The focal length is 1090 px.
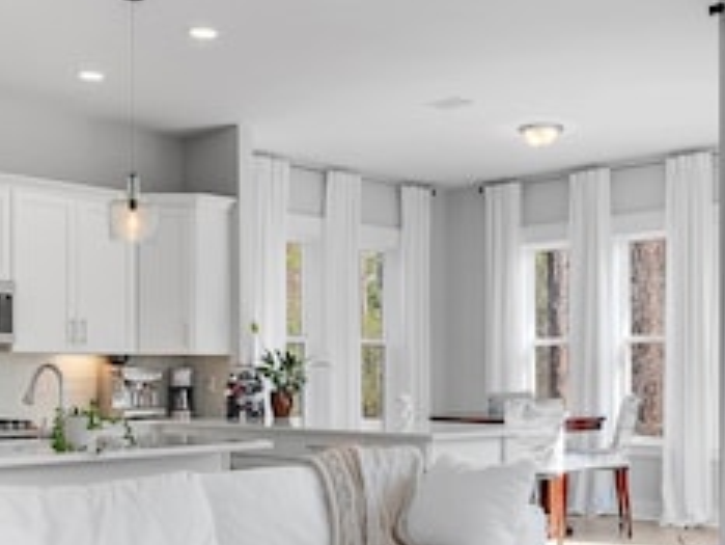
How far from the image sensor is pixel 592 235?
878 cm

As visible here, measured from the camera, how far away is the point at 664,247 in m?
8.57

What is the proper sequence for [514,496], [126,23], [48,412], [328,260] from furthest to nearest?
1. [328,260]
2. [48,412]
3. [126,23]
4. [514,496]

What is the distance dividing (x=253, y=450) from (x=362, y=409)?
3.99 meters

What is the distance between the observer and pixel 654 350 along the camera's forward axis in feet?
28.1

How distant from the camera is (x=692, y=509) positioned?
792cm

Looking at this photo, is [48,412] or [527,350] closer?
[48,412]

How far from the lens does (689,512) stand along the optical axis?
26.0ft

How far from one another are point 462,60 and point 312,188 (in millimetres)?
3052

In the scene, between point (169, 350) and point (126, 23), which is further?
point (169, 350)

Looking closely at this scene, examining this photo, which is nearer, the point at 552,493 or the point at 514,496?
the point at 514,496

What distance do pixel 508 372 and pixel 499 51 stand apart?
407 centimetres

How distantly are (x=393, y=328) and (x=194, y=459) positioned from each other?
4.57 m

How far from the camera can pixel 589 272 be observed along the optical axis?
8781 millimetres

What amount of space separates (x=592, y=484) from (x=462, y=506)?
533 cm

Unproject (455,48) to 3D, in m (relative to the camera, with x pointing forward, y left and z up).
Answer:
(5.77, -0.49, 1.14)

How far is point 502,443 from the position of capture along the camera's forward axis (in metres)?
5.56

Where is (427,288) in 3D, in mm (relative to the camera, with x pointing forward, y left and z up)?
(9695, -588, -155)

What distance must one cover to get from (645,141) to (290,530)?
5.24 m

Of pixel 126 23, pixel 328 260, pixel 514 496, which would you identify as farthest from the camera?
pixel 328 260

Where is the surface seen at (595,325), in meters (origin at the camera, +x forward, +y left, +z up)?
(8.70, -1.88, -0.44)

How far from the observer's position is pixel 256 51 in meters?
5.83

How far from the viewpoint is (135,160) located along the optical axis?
24.8 feet
